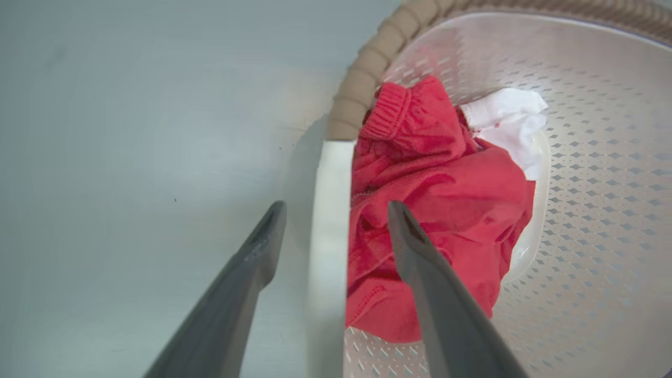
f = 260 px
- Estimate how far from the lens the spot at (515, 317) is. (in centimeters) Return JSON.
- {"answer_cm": 22.9}
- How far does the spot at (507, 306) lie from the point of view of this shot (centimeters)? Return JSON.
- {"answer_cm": 24.0}
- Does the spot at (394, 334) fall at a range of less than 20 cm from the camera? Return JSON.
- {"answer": true}
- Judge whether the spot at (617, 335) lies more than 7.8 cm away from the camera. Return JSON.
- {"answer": true}
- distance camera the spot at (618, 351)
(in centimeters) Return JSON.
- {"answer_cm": 18.2}
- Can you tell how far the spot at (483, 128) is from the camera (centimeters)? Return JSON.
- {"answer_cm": 19.2}
